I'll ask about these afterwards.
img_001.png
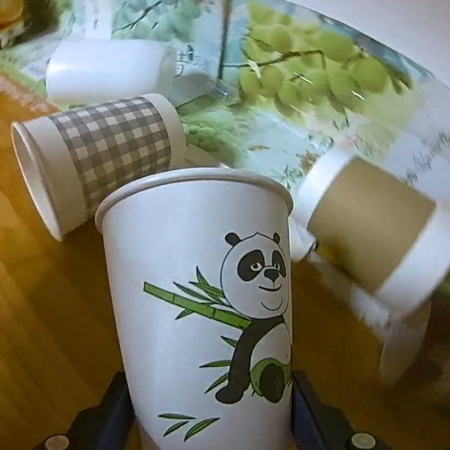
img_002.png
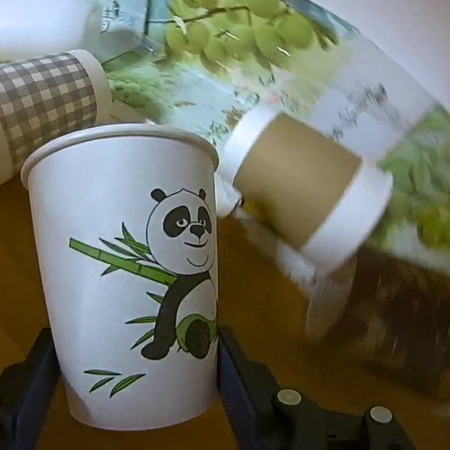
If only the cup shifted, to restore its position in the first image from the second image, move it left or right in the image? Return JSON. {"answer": "right"}
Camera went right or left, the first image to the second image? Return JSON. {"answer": "right"}
